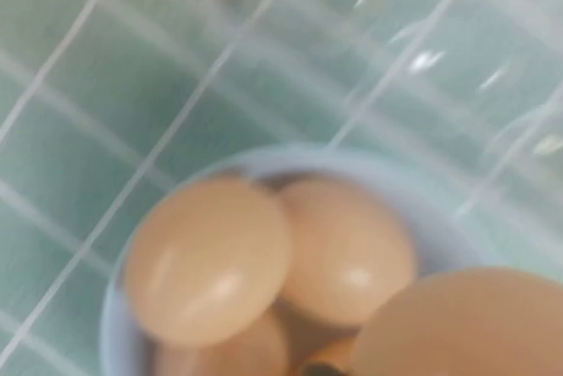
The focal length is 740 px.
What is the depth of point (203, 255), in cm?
19.8
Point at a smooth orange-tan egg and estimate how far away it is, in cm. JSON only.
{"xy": [208, 256], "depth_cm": 19.8}
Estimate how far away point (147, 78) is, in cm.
26.4
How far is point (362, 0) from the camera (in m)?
0.252
